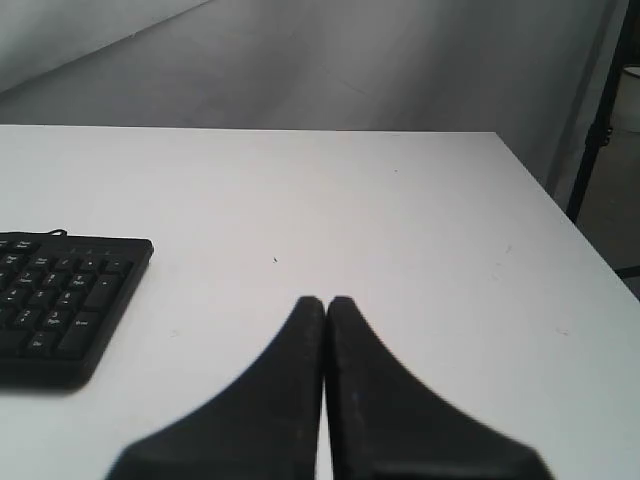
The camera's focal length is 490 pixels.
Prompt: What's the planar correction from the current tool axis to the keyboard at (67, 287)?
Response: 7.1 inches to the left / 3.8 inches down

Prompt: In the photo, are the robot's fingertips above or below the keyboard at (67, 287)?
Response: below

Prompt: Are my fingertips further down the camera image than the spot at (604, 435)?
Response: no

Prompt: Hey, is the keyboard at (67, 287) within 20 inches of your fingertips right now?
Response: yes

